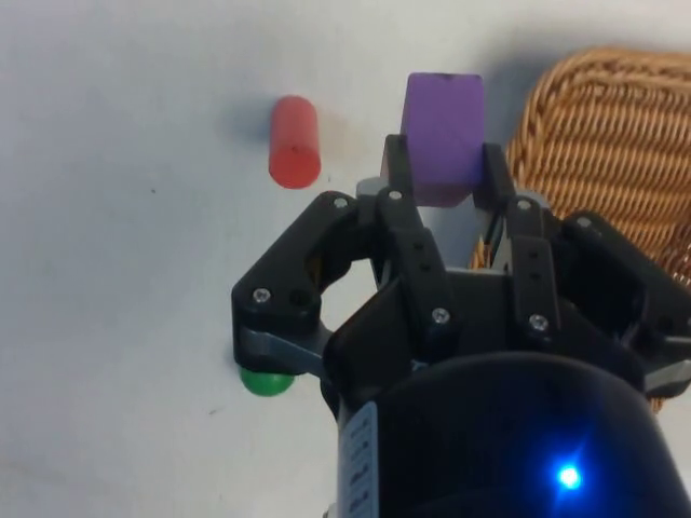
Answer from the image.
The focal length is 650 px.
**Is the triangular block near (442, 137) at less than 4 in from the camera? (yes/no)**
no

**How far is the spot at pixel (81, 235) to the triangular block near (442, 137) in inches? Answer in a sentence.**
From the spot at pixel (81, 235) to the triangular block near (442, 137) it is 12.2 in.

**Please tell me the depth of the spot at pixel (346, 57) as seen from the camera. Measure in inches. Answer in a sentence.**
The range from the camera to the spot at pixel (346, 57) is 15.1 in.

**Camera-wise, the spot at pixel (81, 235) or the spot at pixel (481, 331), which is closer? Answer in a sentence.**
Of the spot at pixel (81, 235) and the spot at pixel (481, 331), the lower depth value goes to the spot at pixel (481, 331).

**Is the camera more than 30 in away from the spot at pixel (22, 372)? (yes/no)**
no

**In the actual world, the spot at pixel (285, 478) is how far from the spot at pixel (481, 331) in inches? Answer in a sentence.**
distance from the spot at pixel (285, 478) to the spot at pixel (481, 331) is roughly 21.0 in

